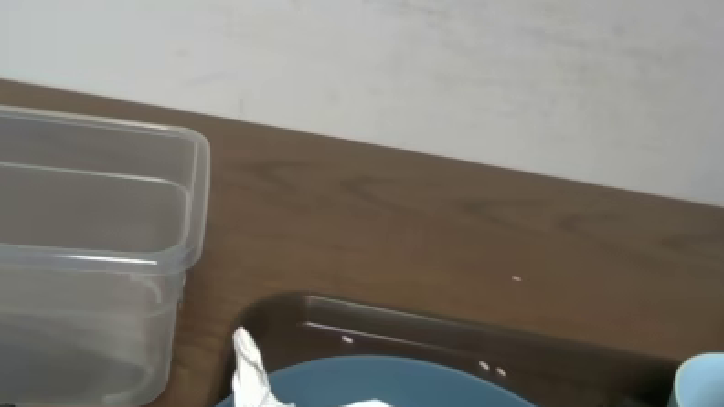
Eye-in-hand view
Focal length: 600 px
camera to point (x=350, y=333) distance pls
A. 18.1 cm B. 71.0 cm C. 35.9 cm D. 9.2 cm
C. 35.9 cm
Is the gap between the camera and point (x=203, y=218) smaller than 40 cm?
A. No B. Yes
B. Yes
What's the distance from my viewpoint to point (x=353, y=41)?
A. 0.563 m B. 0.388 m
A. 0.563 m
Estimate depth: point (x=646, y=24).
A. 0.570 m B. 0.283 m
A. 0.570 m
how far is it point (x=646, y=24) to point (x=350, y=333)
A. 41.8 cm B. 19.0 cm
A. 41.8 cm
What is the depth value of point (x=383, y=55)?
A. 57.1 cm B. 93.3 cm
A. 57.1 cm
